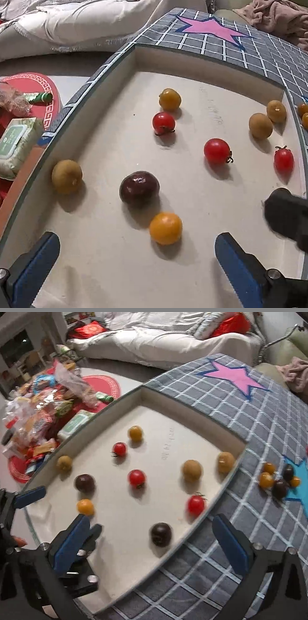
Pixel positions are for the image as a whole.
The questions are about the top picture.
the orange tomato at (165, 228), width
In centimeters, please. 2.2 centimeters
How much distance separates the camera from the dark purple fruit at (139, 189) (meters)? 0.121 meters
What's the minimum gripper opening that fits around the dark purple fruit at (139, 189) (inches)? 1.0 inches
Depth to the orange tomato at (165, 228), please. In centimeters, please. 11.4 centimeters
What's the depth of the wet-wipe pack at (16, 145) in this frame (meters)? 0.345 meters
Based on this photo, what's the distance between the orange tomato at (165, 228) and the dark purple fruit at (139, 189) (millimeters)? 30 millimeters
